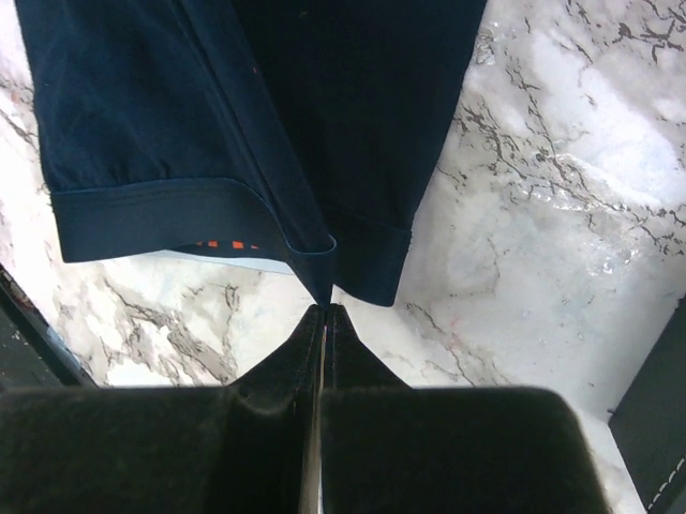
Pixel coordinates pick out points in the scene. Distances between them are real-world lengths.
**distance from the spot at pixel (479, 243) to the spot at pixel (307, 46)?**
Straight line: 10.2cm.

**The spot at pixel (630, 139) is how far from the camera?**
Somewhere near 14.1cm.

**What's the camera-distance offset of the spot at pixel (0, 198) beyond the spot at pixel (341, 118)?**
Depth difference is 7.3cm.

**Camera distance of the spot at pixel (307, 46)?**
16.2cm from the camera.

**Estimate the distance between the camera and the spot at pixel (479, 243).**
I'd say 16.6cm.

